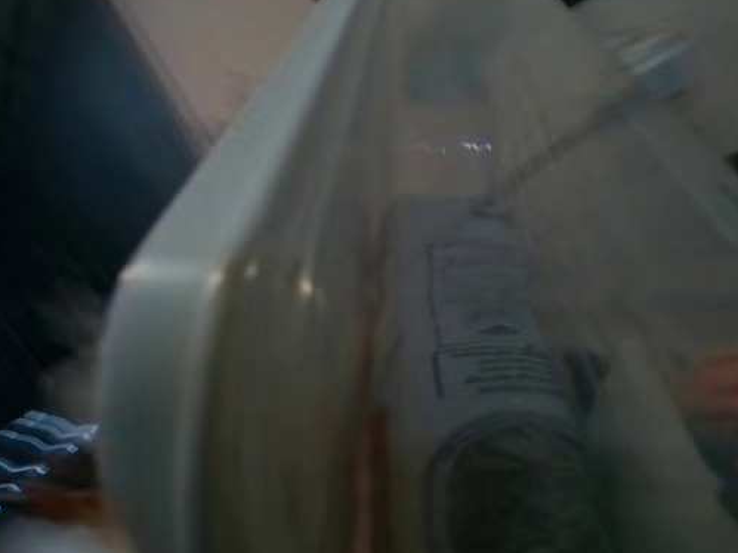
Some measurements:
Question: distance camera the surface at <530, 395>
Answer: approximately 107 millimeters

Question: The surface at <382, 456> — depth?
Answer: approximately 102 millimeters

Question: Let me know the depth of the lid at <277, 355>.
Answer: approximately 65 millimeters

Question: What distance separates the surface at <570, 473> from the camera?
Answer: approximately 98 millimeters

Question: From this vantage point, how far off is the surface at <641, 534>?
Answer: approximately 115 millimeters

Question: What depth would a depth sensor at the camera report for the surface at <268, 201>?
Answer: approximately 66 millimeters

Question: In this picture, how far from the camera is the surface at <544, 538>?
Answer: approximately 94 millimeters

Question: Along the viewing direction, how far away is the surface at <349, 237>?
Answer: approximately 111 millimeters

